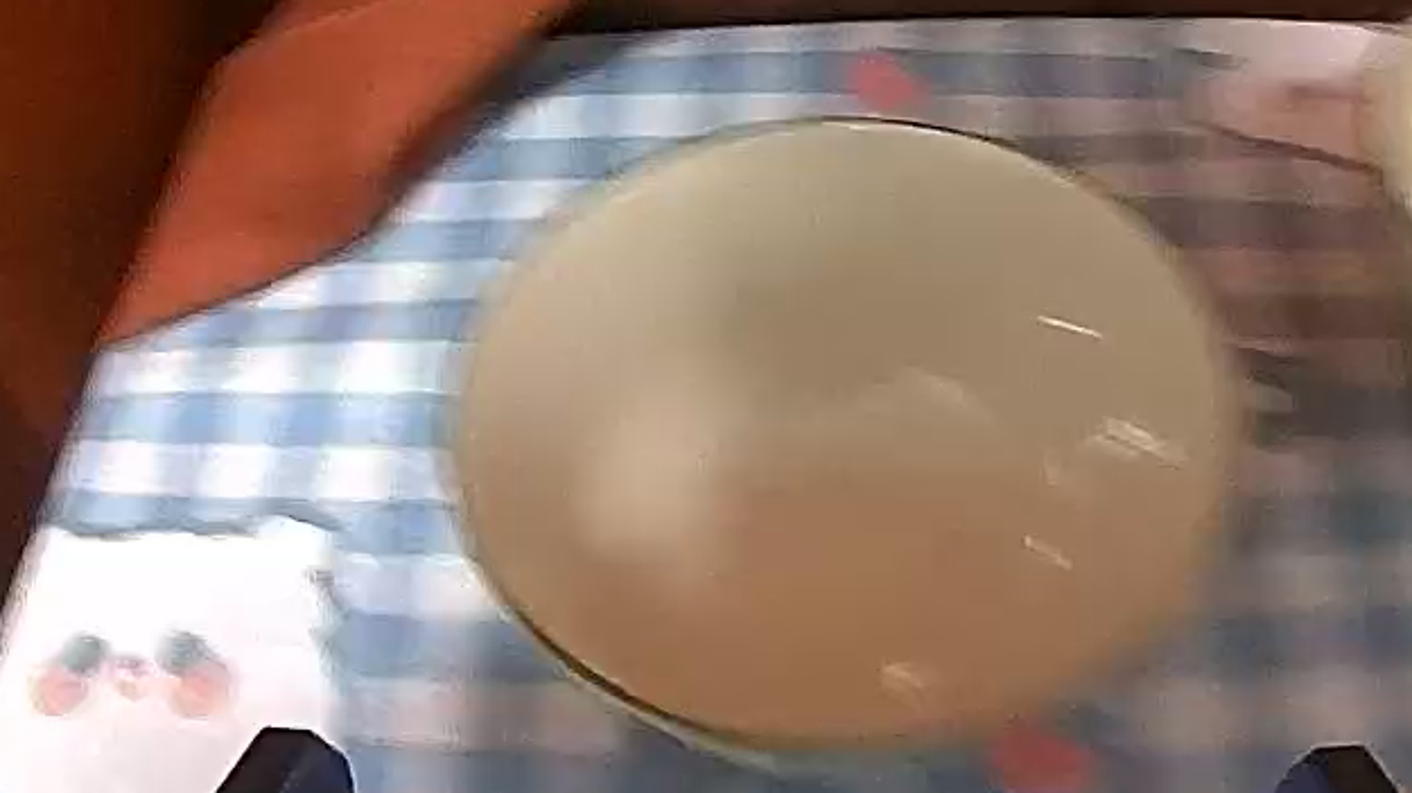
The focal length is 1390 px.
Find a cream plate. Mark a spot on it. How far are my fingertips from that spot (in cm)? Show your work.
Where the fingertips would meet: at (799, 739), depth ≈ 13.1 cm
Cream plate: at (843, 434), depth ≈ 26.7 cm
Forward = object depth − fingertip depth = 26.7 − 13.1 = 13.6 cm
Right of the fingertips ≈ 0.8 cm
Down from the fingertips ≈ -2.4 cm
Total distance = √(forward² + right² + down²) = √(13.6² + 0.8² + (-2.4)²) = 13.8 cm
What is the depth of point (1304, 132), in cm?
35.3
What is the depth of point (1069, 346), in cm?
24.4
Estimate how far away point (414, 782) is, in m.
0.252
